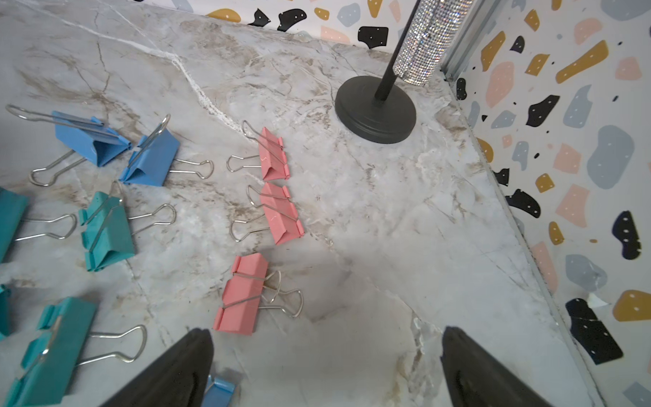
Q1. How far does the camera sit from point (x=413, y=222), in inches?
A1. approx. 10.0 inches

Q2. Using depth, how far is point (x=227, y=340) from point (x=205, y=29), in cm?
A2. approx. 39.3 centimeters

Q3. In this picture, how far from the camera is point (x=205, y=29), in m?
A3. approx. 0.357 meters

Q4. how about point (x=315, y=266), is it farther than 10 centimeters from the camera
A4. yes

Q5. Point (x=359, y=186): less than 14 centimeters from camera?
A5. no

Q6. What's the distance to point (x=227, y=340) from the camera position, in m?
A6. approx. 0.171 meters

